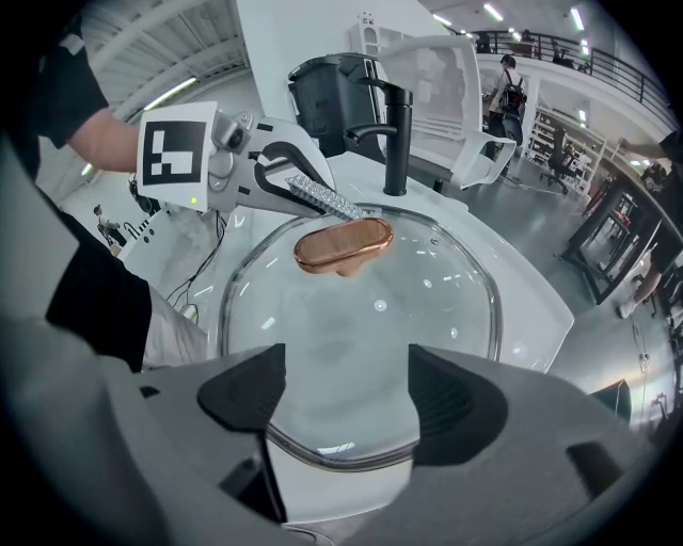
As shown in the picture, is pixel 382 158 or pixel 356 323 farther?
pixel 382 158

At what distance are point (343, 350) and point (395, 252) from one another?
125 millimetres

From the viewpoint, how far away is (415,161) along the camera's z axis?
60.2cm

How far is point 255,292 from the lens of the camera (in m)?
0.174

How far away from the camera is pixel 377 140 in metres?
1.077

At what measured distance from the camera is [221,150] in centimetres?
9.8

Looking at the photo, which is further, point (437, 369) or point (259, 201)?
point (259, 201)

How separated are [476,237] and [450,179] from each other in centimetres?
48.2

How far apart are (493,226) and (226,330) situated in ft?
5.310

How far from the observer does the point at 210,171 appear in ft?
0.343

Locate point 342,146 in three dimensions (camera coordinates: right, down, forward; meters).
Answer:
(-0.028, -0.890, 1.023)

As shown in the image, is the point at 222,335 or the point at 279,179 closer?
the point at 222,335

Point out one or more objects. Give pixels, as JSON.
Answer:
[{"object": "glass lid", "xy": [362, 321]}]

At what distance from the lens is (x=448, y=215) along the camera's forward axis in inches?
8.78

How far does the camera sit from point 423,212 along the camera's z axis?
23.7cm

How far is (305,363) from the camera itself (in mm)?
126

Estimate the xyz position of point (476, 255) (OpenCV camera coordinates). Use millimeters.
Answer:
(159, -14, 164)

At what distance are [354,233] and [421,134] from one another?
786 millimetres
